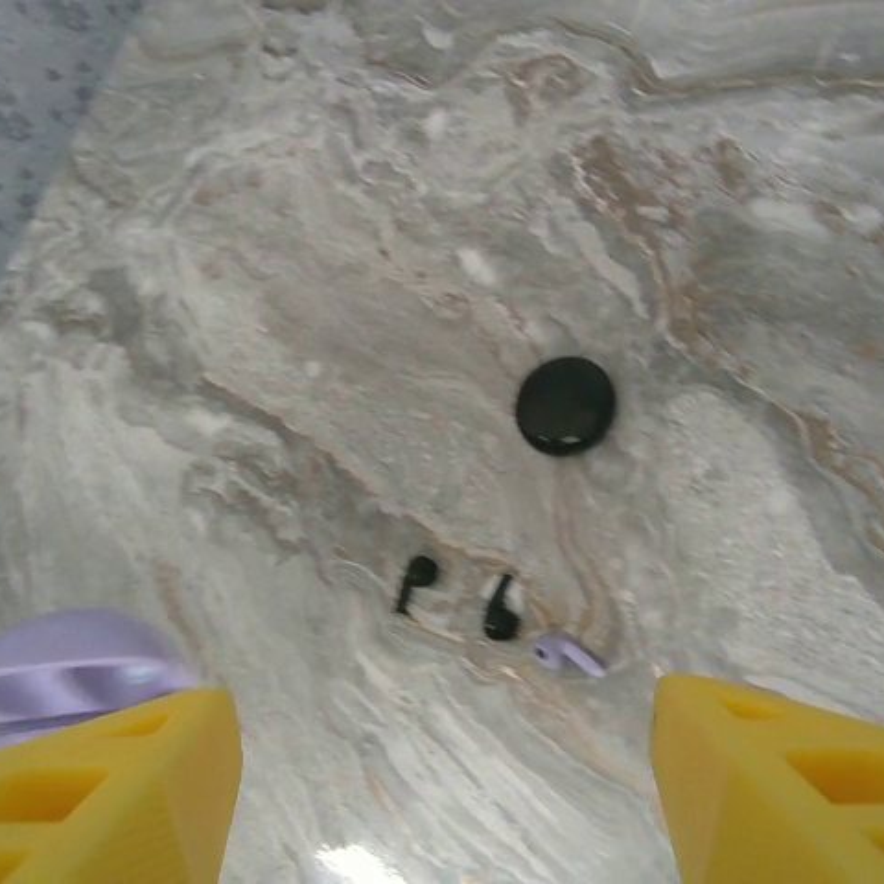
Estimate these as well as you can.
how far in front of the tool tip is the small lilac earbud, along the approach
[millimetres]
178 mm
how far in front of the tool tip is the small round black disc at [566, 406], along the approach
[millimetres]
242 mm
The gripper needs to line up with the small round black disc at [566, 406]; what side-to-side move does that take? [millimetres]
Right: 61 mm
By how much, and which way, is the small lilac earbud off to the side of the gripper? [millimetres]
Right: 52 mm
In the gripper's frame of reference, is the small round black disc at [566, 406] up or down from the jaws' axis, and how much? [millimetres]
Down: 56 mm
